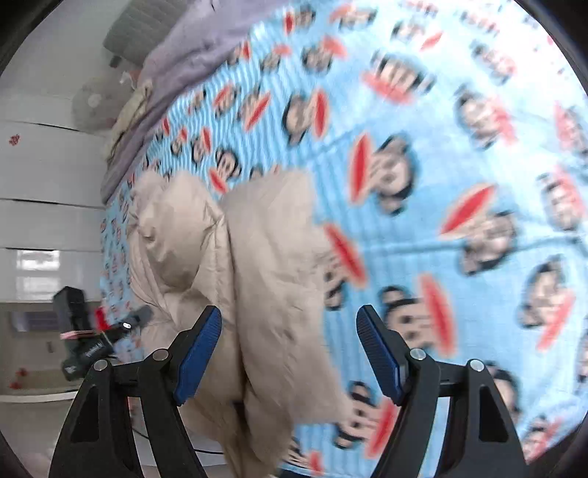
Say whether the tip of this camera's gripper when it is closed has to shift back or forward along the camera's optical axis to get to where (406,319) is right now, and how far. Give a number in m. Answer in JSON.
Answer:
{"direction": "forward", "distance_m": 0.047}

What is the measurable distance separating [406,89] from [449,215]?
0.148m

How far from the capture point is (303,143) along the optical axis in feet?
0.830

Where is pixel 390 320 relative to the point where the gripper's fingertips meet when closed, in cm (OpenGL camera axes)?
(9.0, -2.7, -5.5)

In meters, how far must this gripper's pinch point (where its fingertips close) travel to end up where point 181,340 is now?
0.068

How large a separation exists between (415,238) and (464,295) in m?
0.068

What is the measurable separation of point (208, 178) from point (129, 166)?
0.543 metres

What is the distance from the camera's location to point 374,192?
203mm

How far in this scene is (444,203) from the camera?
6.43 inches

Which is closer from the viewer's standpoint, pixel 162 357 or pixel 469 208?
pixel 162 357

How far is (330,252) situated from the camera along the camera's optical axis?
0.740 ft

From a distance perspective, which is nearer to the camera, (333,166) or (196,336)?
(196,336)

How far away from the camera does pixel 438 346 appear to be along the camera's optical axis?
15.5 cm

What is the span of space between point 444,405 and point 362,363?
95mm

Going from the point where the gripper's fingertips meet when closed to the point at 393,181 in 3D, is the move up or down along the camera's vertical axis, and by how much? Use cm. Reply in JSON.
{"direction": "up", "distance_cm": 10.2}

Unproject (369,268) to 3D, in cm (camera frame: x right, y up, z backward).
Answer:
(7.5, -1.7, -20.2)

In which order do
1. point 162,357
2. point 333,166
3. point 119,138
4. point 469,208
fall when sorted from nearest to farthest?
1. point 162,357
2. point 469,208
3. point 333,166
4. point 119,138

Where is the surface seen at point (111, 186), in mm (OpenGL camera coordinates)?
(-746, 267, -698)

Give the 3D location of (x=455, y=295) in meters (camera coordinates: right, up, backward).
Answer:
(0.142, -0.038, -0.153)

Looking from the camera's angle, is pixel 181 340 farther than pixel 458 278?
No

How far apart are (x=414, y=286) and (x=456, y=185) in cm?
10.0

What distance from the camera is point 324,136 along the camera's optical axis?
237 millimetres

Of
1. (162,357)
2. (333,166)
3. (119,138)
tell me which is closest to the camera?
(162,357)

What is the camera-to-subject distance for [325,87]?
0.236 m

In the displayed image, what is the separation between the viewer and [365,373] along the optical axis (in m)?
0.188

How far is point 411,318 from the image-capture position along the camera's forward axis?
0.174 meters

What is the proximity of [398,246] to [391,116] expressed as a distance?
139 millimetres
